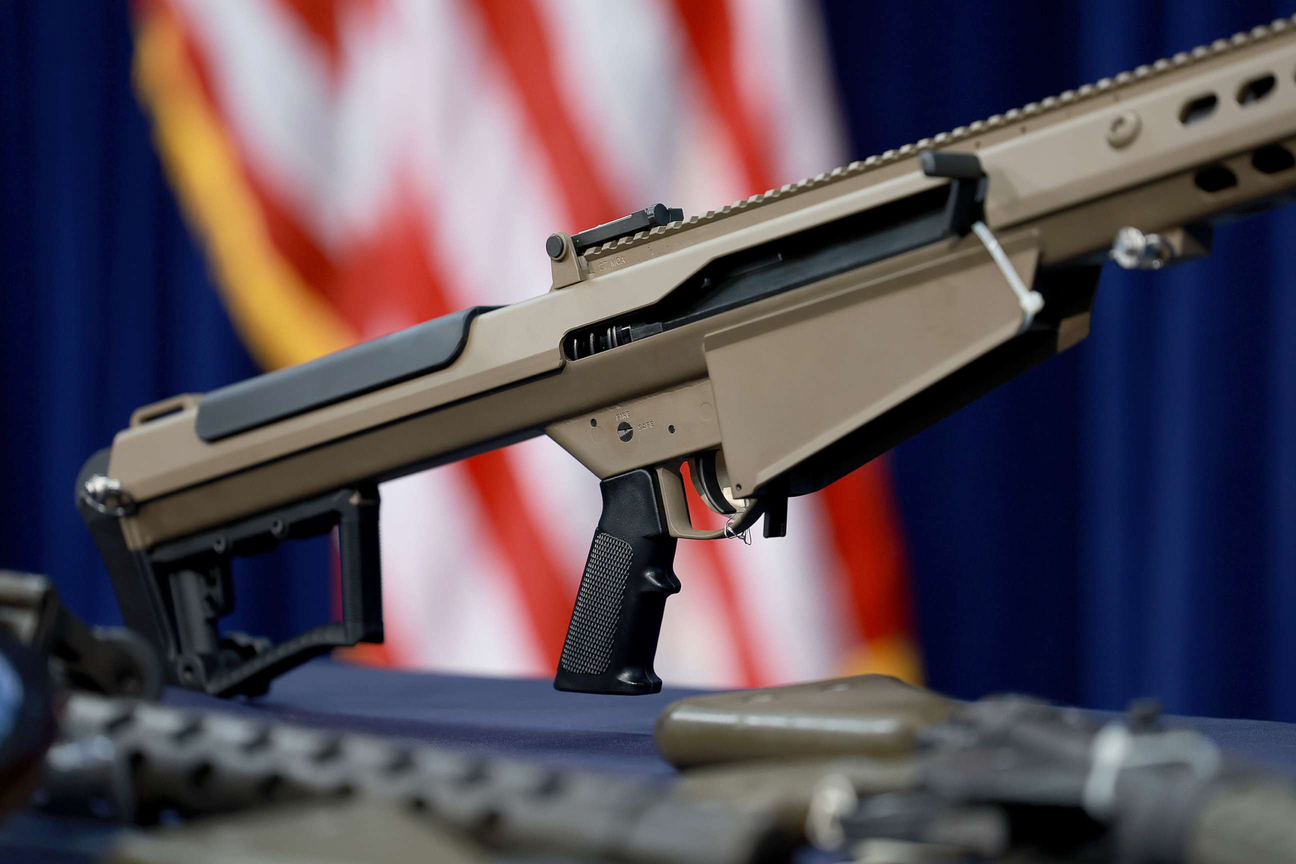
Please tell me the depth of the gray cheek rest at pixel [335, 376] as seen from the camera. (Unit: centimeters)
100.4 centimeters
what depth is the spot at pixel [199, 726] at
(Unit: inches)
27.1 inches
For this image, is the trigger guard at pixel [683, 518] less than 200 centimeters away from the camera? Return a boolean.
true
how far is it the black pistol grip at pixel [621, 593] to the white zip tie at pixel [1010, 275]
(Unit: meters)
0.251 meters
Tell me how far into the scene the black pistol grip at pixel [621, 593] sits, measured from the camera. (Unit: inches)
37.1 inches
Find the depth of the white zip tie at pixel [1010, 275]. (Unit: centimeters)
83.8 centimeters
